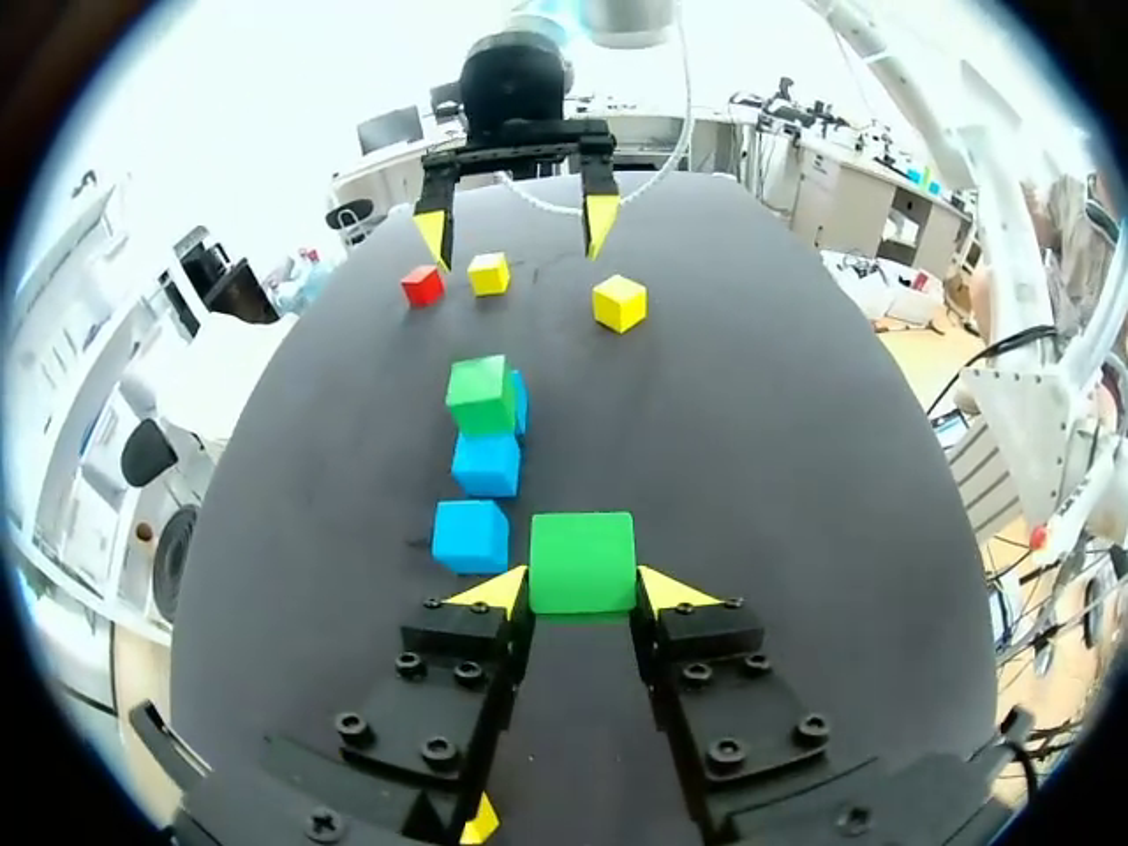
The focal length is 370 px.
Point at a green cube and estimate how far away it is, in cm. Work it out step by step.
Location: (582, 554)
Opposite edges: (529, 564), (635, 564)
Size in the image = 635 − 529 = 106 px
Real size ≈ 3.1 cm
Distance = focal length × real size ÷ size in the image = 370 × 3.1 ÷ 106 = 10.8 cm
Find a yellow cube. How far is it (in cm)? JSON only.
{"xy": [617, 298], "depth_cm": 26.8}
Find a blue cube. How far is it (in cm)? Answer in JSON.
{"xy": [471, 527], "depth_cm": 17.3}
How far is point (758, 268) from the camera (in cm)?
34.5
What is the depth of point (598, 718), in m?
0.139
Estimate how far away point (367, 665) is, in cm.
15.5
